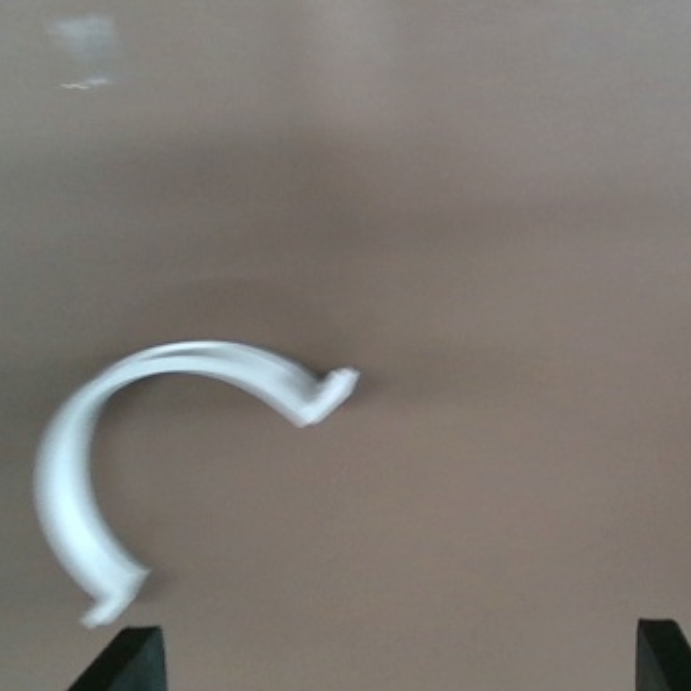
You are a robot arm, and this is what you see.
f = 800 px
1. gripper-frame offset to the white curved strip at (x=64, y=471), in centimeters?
Move 19.5 centimeters to the left, 3.0 centimeters down and 25.0 centimeters forward.
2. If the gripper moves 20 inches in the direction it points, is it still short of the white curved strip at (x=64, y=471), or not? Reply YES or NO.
NO.
